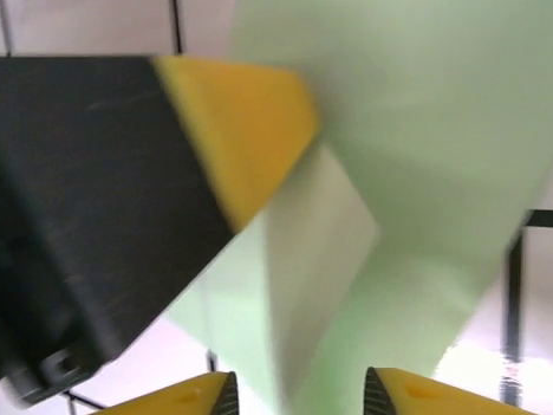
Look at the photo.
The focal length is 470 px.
**Of point x=320, y=143 and point x=46, y=90, is the latter farther from the camera? Return a boolean.**
False

**How far into the scene is point x=247, y=160, counting from the camera in centimeters? Roughly is fine. Spell it out.**
Nine centimetres.

**Point x=285, y=38 nearer to the lens than point x=143, y=193? Return a boolean.**
False

**In three-dimensional space, how far apart are point x=466, y=85 and point x=320, y=143 in centimeters? Roughly is fine. Spell it out.**
Four centimetres.

**what depth is point x=17, y=378 at
In centimeters, please. Roughly is fine. Spell it out.**
Nine centimetres.

**What's the depth of point x=466, y=85 in this frame in centimeters? Roughly is fine. Spell it out.**
Eleven centimetres.

